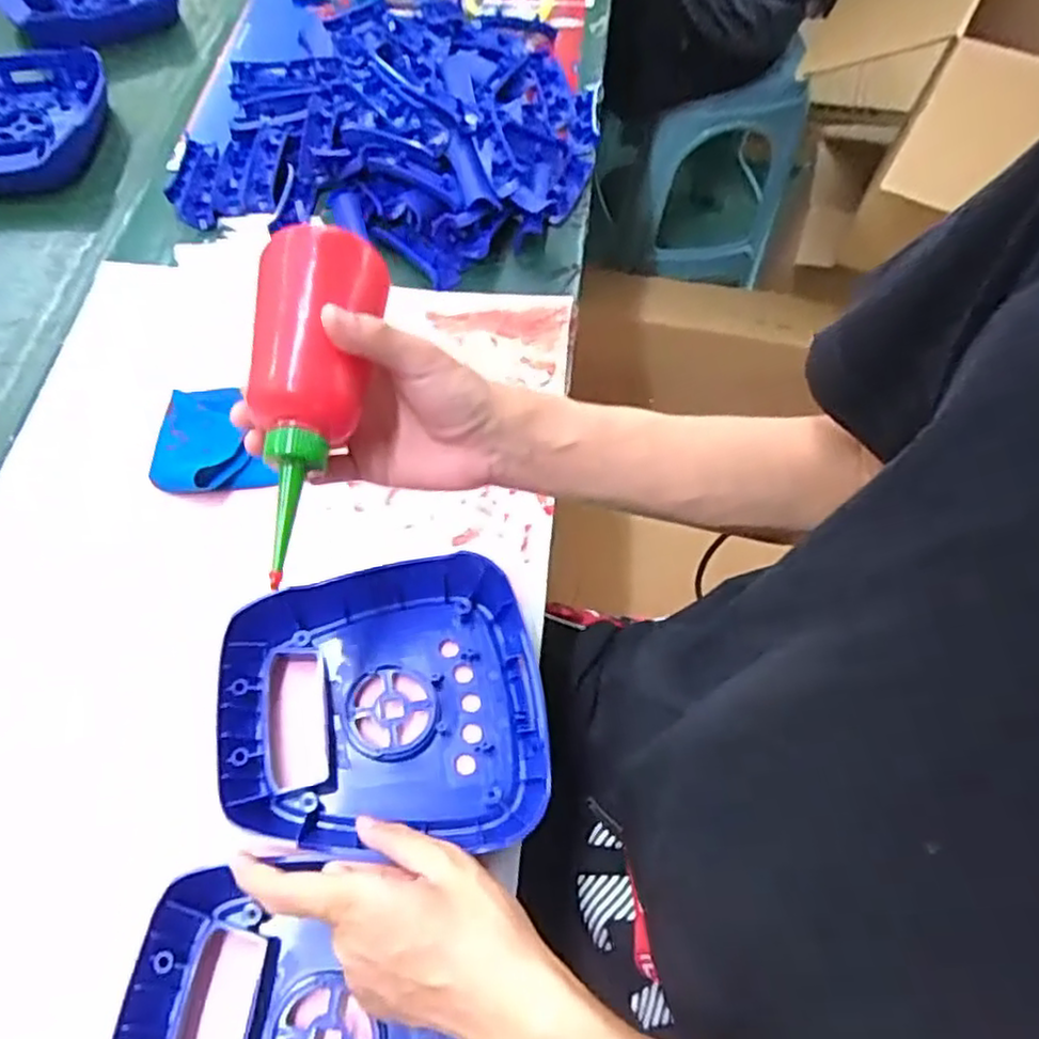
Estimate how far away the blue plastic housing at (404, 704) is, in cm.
42.0
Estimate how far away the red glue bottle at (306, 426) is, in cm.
34.4
